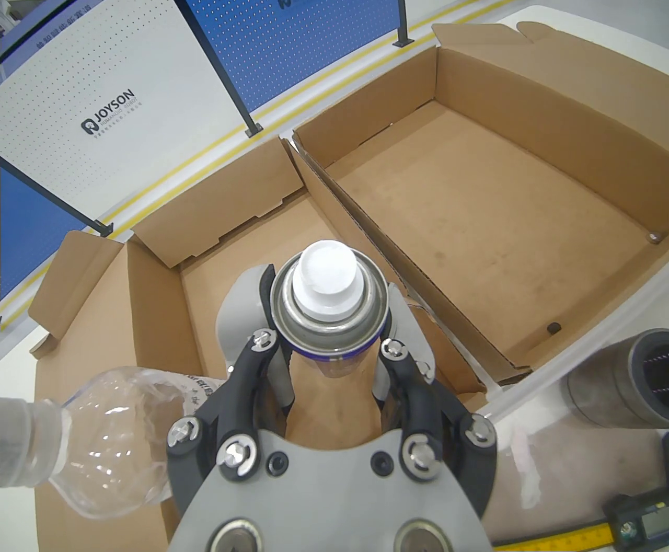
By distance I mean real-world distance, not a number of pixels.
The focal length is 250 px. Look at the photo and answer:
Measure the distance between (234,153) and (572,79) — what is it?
214.1 centimetres

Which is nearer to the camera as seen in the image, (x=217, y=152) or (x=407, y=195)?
(x=407, y=195)

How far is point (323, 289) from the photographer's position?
84mm

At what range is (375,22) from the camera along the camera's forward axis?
1.816 meters

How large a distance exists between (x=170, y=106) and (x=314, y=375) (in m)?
2.232

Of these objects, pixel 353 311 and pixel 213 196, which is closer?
pixel 353 311

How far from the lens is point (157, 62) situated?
1438mm

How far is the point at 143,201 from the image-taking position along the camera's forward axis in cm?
200.8

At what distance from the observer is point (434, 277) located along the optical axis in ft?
0.772

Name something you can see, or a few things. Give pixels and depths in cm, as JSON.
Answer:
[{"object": "spray can", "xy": [324, 294], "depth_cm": 8.4}]

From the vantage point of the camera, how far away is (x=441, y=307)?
0.168 metres

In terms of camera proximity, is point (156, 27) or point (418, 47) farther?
point (418, 47)

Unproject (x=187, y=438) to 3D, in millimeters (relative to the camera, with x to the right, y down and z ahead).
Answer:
(-40, 43, 68)

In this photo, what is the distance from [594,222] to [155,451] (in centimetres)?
36.4

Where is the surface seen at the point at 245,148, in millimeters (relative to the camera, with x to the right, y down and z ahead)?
(-657, -1079, 1914)

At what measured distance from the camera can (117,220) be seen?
2018 millimetres

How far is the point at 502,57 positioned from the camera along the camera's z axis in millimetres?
259

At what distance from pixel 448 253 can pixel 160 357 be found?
0.956 ft
